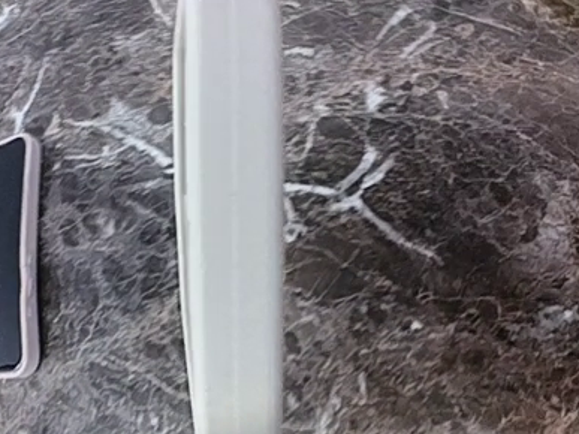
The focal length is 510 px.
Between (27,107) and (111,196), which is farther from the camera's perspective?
(27,107)

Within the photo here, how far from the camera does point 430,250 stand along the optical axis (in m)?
0.20

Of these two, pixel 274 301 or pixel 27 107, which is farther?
pixel 27 107

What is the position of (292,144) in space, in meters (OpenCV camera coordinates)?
(0.001, -0.033, 0.232)

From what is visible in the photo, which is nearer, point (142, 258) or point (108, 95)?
point (142, 258)

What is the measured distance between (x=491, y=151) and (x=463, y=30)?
0.06 metres

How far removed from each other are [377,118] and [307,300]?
84 mm

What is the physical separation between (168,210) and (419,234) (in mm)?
121

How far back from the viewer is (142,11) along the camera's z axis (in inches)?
11.42

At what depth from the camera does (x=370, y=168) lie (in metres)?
0.22

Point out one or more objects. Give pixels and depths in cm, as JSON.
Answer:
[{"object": "case", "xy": [229, 246], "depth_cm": 6.1}]

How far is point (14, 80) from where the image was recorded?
1.069 ft

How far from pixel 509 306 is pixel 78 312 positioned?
0.21 meters

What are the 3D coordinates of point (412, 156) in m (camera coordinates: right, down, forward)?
(0.051, -0.025, 0.210)

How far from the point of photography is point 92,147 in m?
0.28

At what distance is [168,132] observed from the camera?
25.9 cm

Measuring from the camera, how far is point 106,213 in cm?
26.2

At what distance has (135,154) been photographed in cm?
26.4
